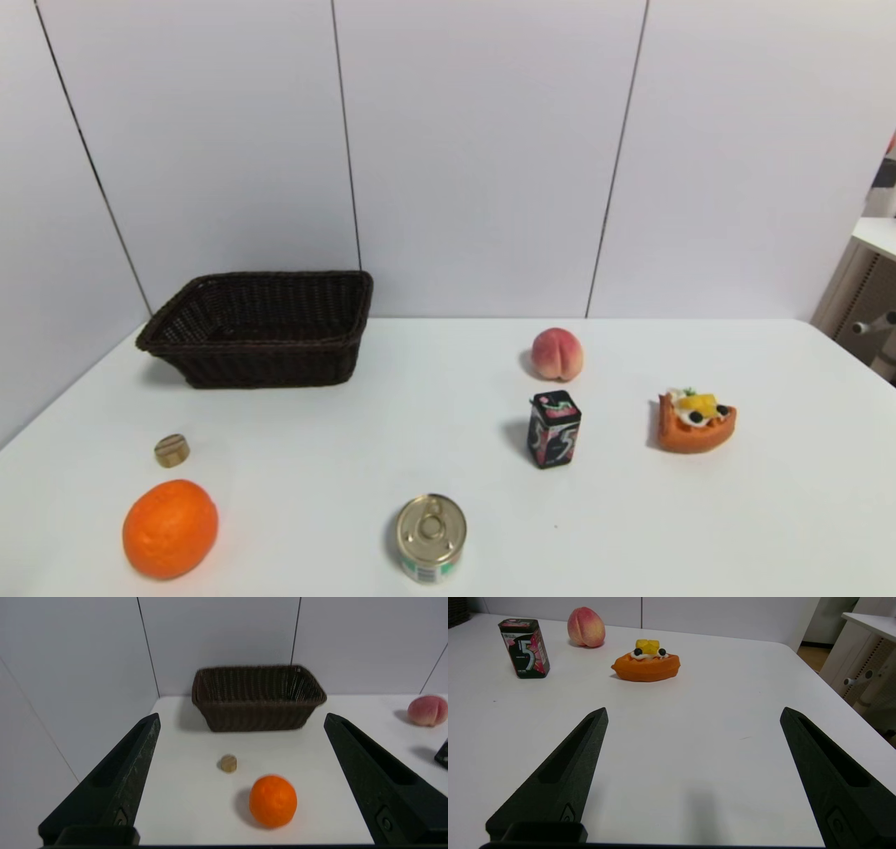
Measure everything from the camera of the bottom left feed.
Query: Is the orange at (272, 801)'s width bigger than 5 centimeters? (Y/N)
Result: Y.
